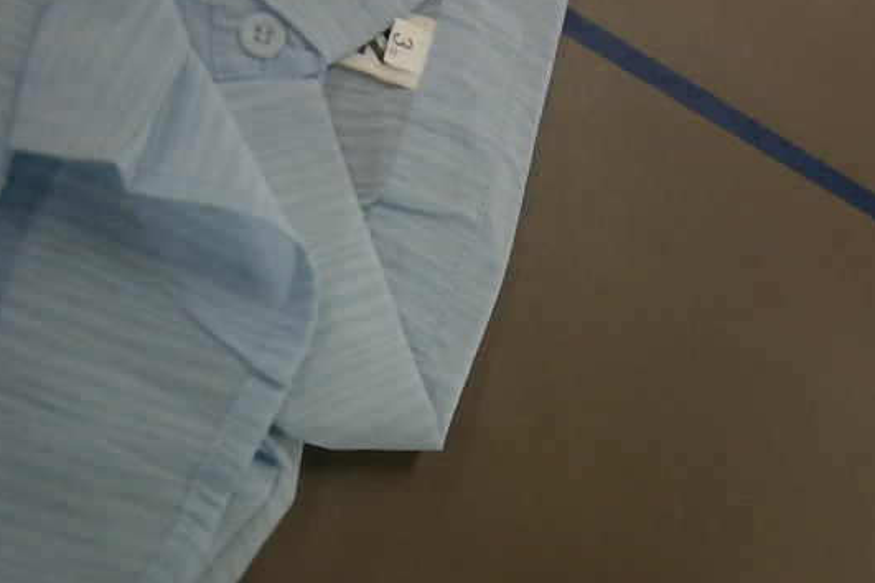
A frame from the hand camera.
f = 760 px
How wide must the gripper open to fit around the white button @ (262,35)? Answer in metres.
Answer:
0.012 metres.
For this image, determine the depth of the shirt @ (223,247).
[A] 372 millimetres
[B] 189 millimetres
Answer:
[B]
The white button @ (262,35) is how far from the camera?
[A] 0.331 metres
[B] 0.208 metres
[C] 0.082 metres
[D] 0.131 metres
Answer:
[B]
